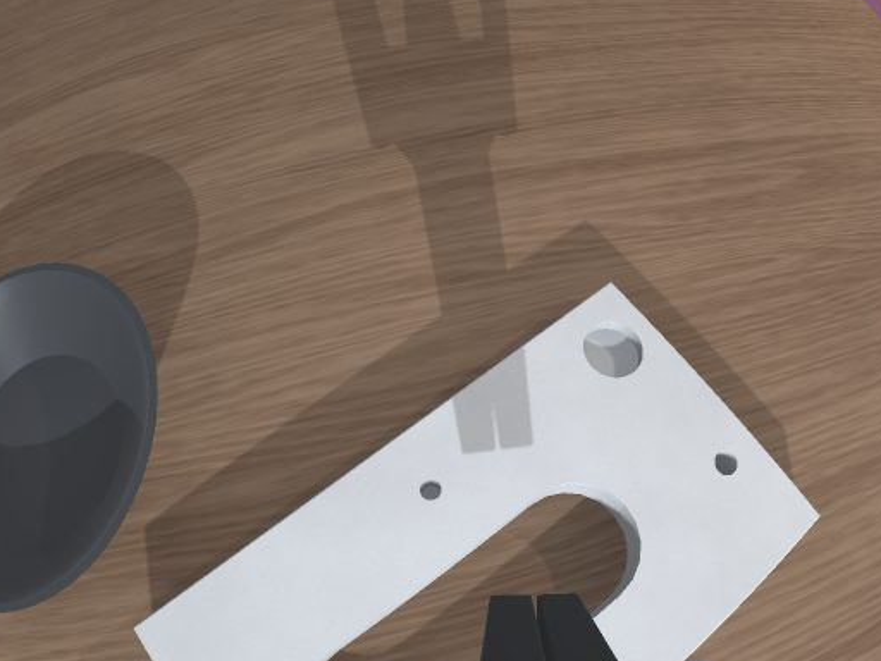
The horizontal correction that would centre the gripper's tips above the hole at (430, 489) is 5 cm.
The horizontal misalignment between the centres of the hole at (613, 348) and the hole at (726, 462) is 5 cm.
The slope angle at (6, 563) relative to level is 44°.
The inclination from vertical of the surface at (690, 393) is 90°.
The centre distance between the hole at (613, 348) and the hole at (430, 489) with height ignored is 7 cm.
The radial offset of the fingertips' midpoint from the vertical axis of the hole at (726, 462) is 8 cm.
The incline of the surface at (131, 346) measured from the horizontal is 50°.
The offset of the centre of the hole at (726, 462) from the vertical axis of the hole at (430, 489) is 9 cm.
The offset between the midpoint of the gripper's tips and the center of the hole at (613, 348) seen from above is 9 cm.
